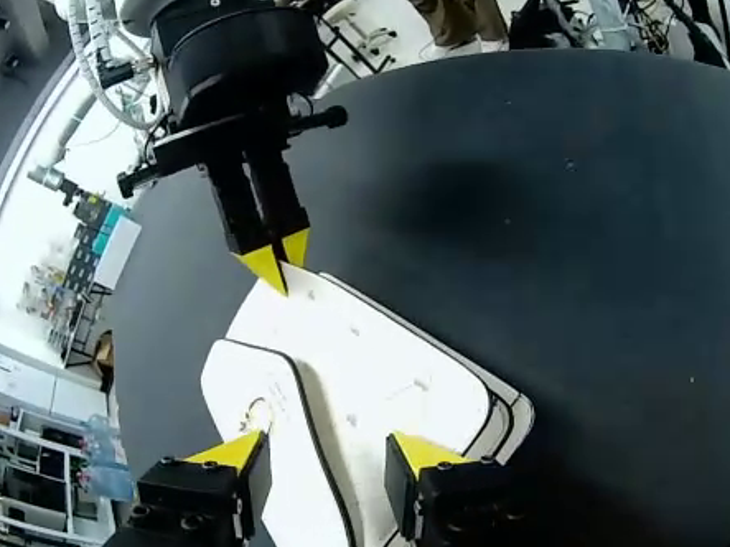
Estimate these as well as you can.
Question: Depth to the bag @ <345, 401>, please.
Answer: 15.5cm

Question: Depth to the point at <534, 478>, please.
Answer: 12.8cm

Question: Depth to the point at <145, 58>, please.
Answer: 14.7cm

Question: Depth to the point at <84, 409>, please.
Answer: 333.1cm

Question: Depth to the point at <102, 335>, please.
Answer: 410.2cm

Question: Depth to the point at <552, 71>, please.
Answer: 22.3cm

